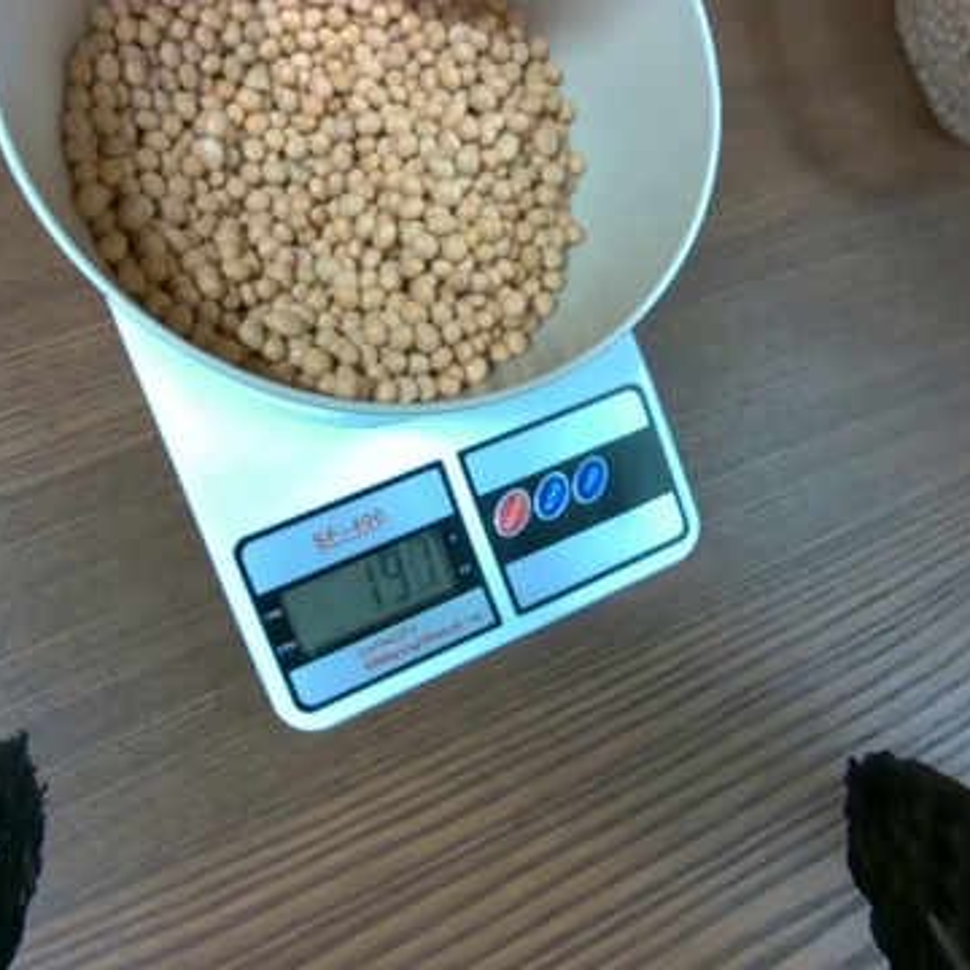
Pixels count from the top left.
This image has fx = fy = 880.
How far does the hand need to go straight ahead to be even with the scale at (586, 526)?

0.179 m forward.

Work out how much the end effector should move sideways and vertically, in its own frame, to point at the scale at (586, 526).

You'd move 0.039 m to the right and 0.065 m down.

